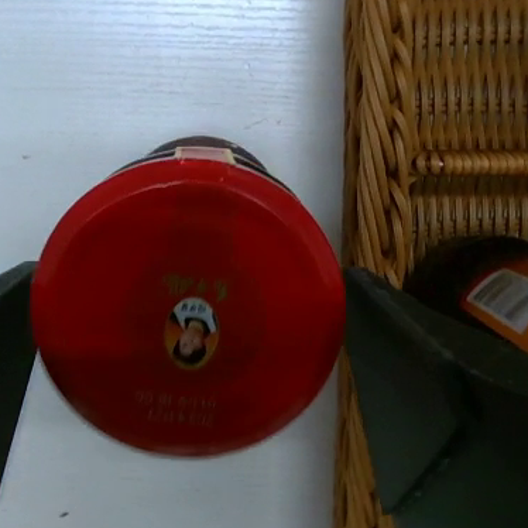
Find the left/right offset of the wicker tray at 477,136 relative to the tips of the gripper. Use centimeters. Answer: 11.9 centimeters to the right.
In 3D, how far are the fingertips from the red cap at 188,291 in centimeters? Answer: Around 3.7 centimeters.
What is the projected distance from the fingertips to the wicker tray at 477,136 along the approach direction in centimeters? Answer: Around 9.5 centimeters.
